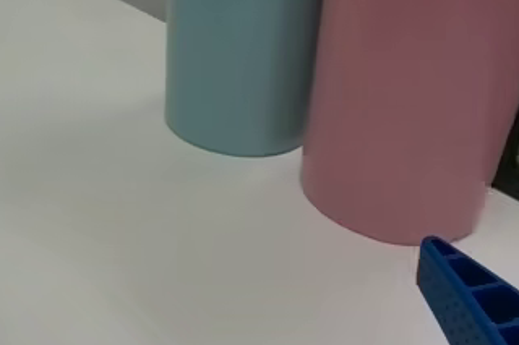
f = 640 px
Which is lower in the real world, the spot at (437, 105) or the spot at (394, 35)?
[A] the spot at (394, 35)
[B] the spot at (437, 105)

B

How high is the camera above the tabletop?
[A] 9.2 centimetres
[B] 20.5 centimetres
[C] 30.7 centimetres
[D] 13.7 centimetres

C

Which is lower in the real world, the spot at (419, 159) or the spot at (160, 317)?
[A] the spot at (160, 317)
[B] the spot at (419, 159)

A

